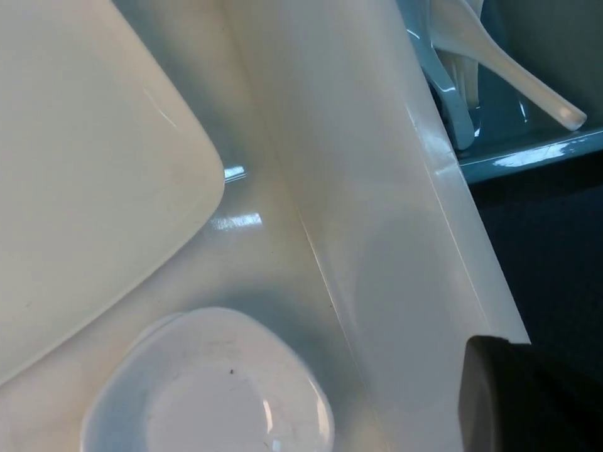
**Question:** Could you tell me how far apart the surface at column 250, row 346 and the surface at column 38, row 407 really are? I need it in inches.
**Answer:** 4.8 in.

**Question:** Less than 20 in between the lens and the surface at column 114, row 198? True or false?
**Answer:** True.

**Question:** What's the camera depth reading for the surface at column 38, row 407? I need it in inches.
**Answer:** 12.5 in.

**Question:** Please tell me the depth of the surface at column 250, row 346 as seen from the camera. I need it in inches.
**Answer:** 13.1 in.

